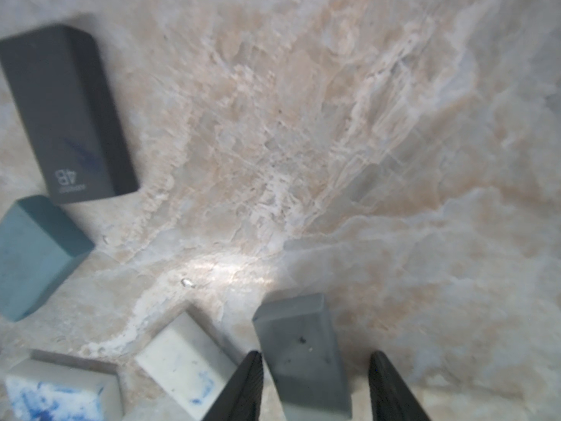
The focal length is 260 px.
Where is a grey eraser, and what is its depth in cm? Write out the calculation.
Position in the image: (292, 323)
Edges: (270, 371), (339, 353)
Apparent size = √((339 - 270)² + (371 - 353)²) = 71 px
True size ≈ 2.5 cm
Depth = focal length · true size / apparent size = 260 · 2.5 / 71 = 9.2 cm
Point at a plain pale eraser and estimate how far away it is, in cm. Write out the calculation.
Position in the image: (182, 358)
Edges: (165, 391), (214, 342)
Apparent size = √((214 - 165)² + (391 - 342)²) = 69 px
True size ≈ 2.5 cm
Depth = focal length · true size / apparent size = 260 · 2.5 / 69 = 9.4 cm
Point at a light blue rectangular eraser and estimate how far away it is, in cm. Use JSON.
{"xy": [36, 248], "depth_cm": 8.9}
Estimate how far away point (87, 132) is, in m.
0.077
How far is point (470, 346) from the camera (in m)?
0.090
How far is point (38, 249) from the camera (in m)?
0.089
